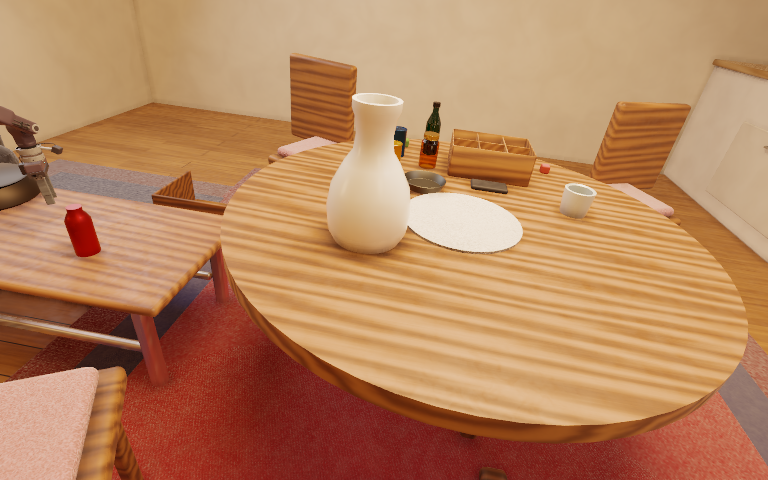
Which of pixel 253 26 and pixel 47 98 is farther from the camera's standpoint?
pixel 253 26

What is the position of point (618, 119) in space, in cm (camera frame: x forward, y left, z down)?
(203.0, -116.8, -60.0)

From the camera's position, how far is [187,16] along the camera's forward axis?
4114 millimetres

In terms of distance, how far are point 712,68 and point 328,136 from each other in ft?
11.946

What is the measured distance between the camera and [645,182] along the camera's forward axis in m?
2.312

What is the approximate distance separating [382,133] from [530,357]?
561 millimetres

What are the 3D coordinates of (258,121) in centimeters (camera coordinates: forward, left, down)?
(441.2, 135.8, -128.3)

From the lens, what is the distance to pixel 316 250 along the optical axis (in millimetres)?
1022

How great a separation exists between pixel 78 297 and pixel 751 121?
4347 millimetres

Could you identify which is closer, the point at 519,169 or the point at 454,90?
the point at 519,169

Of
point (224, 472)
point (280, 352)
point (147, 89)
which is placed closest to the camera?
point (224, 472)

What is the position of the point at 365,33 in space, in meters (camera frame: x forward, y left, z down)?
(3.948, 0.179, -2.000)

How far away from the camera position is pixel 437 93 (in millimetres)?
4130

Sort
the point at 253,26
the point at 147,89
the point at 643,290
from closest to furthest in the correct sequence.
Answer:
1. the point at 643,290
2. the point at 253,26
3. the point at 147,89

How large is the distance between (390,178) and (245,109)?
13.454 ft

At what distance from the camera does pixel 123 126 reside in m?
3.881

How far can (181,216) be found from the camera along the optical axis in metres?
1.711

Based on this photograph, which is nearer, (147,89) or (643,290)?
(643,290)

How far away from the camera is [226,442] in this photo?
134.5 centimetres

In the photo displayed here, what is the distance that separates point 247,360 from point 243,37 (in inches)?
144.42

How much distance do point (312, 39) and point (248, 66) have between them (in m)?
0.766

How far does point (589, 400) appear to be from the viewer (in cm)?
70.9

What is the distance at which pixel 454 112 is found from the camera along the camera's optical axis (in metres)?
4.199
